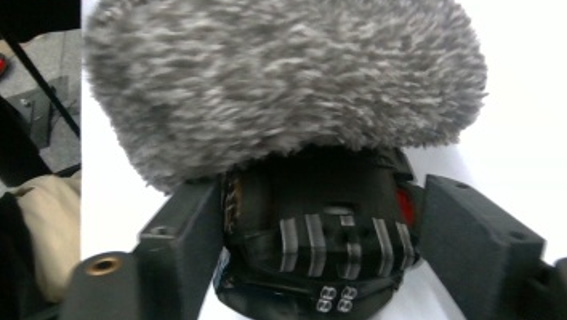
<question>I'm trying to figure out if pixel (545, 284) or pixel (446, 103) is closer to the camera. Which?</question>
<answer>Pixel (545, 284), it seems.</answer>
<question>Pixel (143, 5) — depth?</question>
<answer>I'd estimate 3.4 inches.</answer>
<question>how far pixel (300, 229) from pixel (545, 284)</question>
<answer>About 1.9 inches.</answer>
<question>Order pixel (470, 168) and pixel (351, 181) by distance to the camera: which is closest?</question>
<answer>The nearer one is pixel (351, 181).</answer>
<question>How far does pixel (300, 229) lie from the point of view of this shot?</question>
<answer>Its depth is about 3.2 inches.</answer>
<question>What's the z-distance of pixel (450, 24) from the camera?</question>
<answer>Approximately 3.5 inches.</answer>
